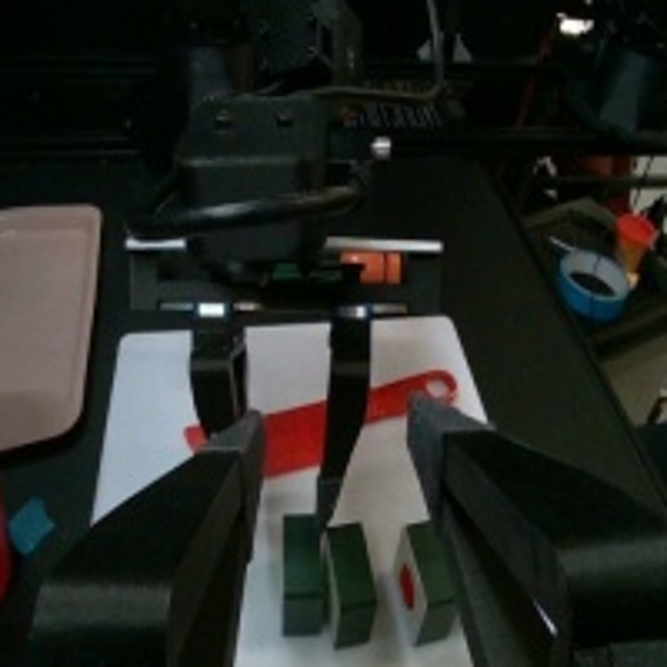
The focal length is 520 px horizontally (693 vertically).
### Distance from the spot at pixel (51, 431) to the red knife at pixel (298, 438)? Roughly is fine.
14 cm

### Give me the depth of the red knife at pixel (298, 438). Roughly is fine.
30 cm

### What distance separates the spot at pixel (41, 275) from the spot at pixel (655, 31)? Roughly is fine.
60 cm

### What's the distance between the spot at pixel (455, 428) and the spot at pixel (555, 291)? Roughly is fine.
33 cm

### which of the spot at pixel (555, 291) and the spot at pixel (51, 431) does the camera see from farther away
The spot at pixel (555, 291)

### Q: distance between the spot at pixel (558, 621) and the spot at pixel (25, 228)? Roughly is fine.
44 cm

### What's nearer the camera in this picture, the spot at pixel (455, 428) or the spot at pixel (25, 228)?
The spot at pixel (455, 428)

